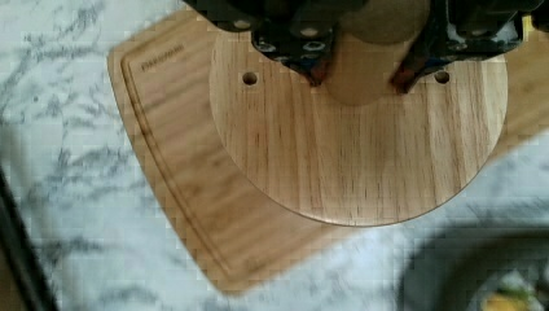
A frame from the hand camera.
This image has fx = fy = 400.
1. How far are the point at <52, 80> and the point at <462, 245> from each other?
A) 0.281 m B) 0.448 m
B
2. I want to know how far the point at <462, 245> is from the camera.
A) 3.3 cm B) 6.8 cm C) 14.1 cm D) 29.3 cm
D
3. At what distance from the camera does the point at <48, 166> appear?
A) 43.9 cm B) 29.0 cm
A
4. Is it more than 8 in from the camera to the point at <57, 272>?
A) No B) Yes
B
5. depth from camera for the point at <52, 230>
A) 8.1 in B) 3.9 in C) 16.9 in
C
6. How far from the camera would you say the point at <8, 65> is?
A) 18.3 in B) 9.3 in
A
